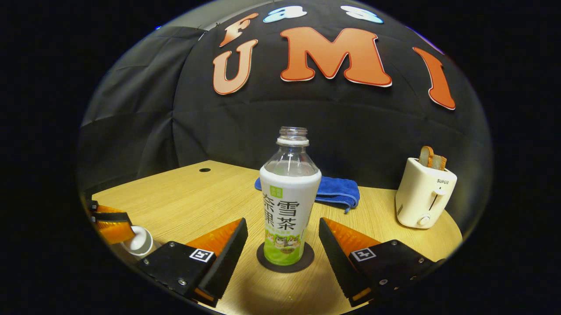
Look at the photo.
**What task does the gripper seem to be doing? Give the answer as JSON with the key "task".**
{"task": "grasping or releasing a bottle"}

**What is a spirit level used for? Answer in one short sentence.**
A spirit level is used to check whether a surface is perfectly horizontal or vertical.

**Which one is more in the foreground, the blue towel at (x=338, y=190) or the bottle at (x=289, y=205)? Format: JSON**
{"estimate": "bottle"}

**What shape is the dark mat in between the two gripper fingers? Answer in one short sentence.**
The dark mat is round.

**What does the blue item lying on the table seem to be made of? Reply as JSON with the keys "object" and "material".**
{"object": "blue towel", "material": "fabric"}

